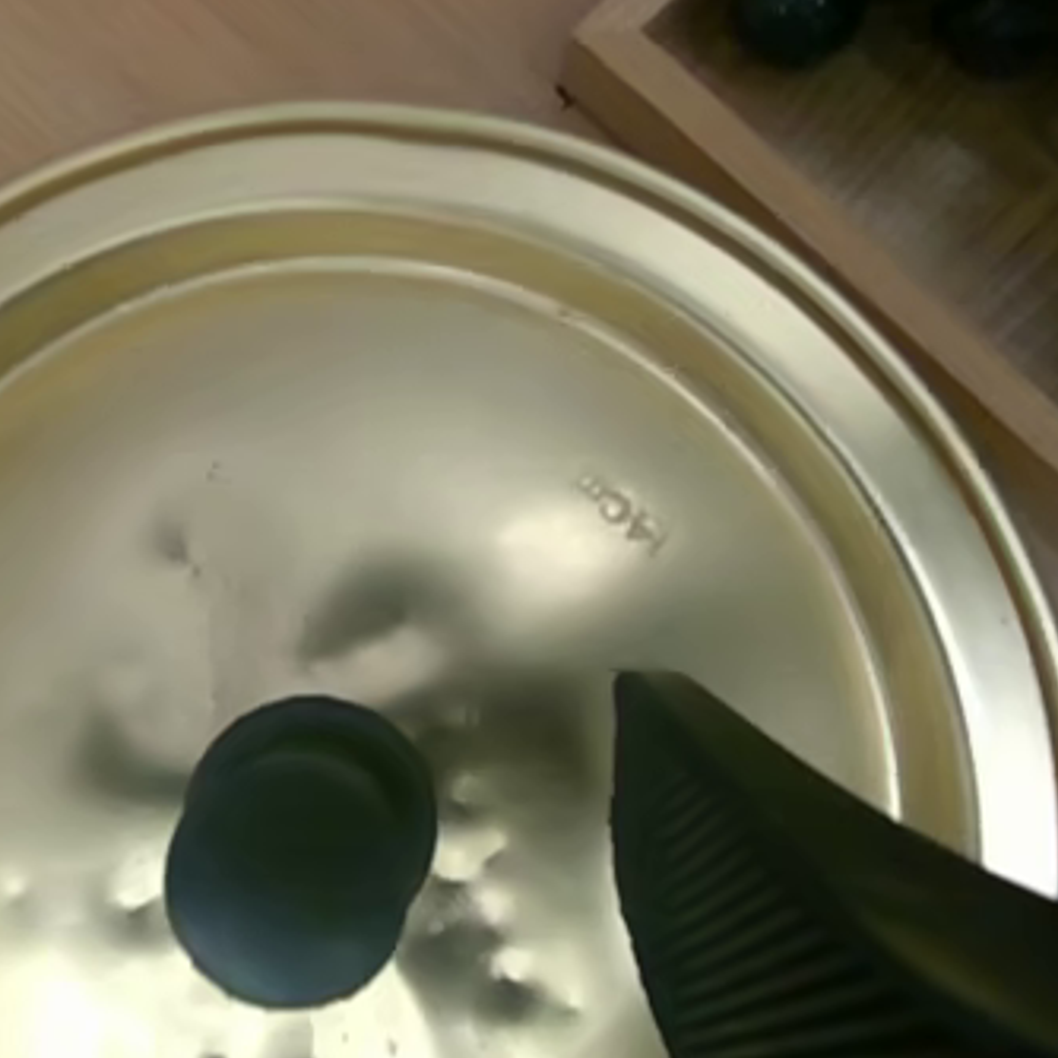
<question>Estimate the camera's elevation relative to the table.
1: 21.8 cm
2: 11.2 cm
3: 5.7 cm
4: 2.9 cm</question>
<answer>1</answer>
